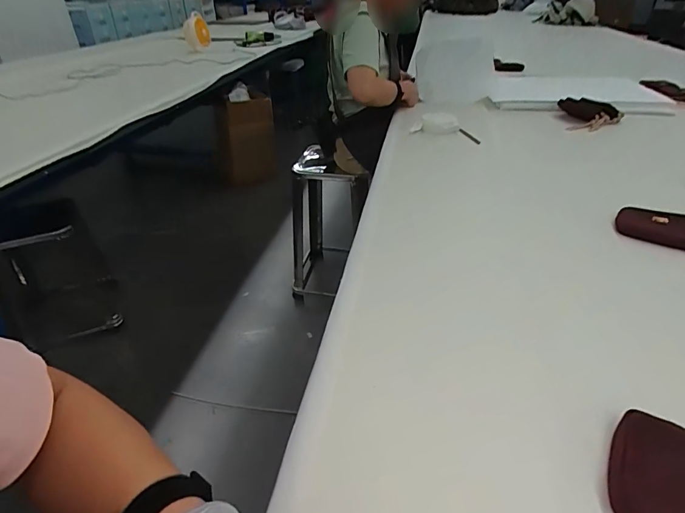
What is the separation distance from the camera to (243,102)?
263.0cm

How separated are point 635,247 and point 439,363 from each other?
42.4 cm

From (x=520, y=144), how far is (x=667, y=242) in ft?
1.83

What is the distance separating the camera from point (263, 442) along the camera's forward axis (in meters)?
1.30

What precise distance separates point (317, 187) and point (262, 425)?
849 mm

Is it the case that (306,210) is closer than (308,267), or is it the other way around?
(306,210)

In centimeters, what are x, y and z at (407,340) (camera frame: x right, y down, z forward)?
(7.5, 9.8, 47.4)

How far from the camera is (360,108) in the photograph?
1259 millimetres

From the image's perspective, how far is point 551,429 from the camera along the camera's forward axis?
14.57 inches

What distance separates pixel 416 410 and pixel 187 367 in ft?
4.88

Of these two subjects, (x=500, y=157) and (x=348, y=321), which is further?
(x=500, y=157)

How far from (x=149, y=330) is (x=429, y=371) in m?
1.58

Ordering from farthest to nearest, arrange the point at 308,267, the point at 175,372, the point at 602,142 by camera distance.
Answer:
the point at 308,267 → the point at 175,372 → the point at 602,142

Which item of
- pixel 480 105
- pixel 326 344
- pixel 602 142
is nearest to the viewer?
pixel 326 344

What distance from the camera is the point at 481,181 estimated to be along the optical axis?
3.534ft

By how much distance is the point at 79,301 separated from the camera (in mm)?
1716

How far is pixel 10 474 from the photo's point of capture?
228 mm

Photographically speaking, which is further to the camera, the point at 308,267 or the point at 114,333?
the point at 308,267

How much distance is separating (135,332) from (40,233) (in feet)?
1.70

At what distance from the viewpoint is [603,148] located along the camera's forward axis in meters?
1.07

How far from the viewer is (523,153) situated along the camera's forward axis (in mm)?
1092

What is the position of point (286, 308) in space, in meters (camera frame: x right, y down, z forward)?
(-0.248, 0.235, 1.821)

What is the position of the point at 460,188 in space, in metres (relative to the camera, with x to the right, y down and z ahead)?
(0.311, -0.180, 1.072)
